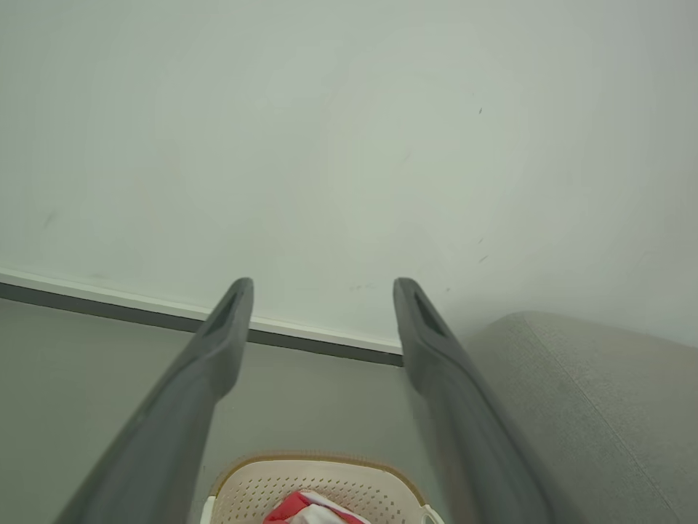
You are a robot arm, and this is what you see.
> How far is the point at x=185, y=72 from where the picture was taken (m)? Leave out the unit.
0.467
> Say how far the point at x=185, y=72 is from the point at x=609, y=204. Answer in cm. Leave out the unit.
78.4
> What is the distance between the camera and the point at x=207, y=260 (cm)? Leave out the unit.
62.1
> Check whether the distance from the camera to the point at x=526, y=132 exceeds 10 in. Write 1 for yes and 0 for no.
1
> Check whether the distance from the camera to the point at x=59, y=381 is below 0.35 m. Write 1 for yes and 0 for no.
0
